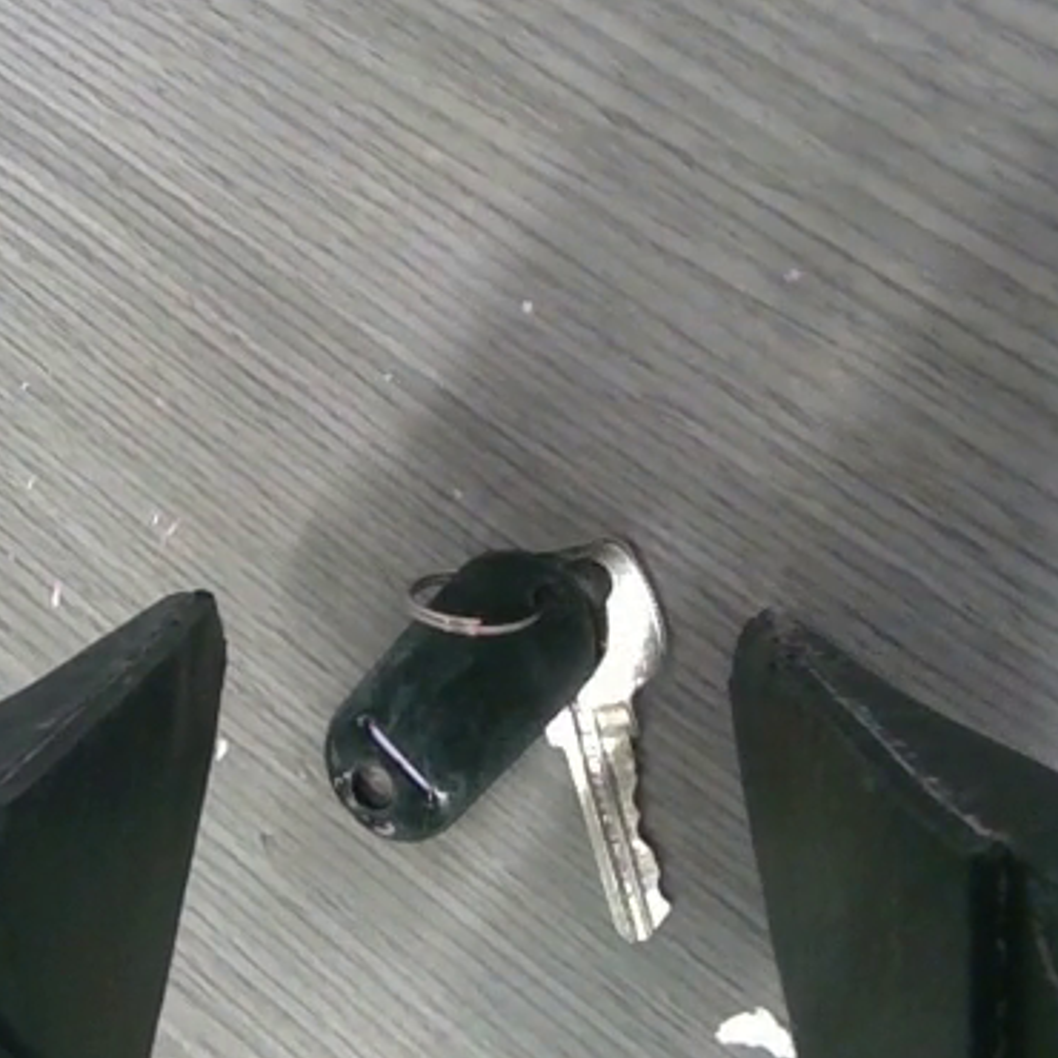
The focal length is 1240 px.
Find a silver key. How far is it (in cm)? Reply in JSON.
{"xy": [590, 730], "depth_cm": 15.9}
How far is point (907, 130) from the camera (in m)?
0.138
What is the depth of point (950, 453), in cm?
14.2
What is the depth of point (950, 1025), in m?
0.080
